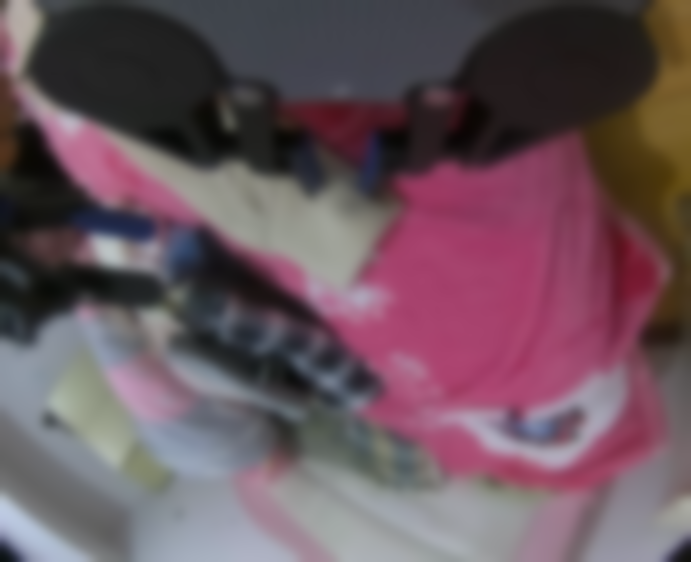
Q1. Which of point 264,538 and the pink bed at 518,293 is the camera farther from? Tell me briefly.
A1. My answer is point 264,538.

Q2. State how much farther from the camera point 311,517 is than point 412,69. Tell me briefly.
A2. It's 77.5 cm farther away.

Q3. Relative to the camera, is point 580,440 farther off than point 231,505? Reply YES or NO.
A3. NO

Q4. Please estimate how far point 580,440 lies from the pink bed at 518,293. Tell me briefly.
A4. Just about 26.5 cm.

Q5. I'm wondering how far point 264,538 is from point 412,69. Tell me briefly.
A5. Approximately 147.6 cm.

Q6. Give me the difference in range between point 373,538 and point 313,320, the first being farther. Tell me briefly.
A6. Around 26.7 cm, I think.

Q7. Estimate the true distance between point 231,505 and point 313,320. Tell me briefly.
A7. About 146.1 cm apart.

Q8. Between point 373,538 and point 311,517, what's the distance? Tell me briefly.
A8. approx 27.4 cm

